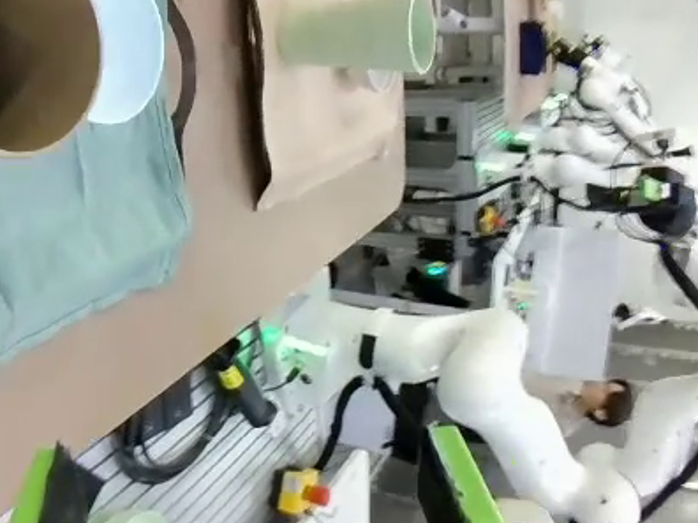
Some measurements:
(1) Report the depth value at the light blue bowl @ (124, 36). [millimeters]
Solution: Its depth is about 403 millimeters.
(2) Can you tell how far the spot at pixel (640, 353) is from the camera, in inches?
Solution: About 170.5 inches.
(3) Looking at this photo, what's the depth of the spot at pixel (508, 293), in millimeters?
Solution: Maybe 2516 millimeters.
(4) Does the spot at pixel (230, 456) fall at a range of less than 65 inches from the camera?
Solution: yep
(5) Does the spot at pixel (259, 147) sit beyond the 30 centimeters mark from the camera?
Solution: yep
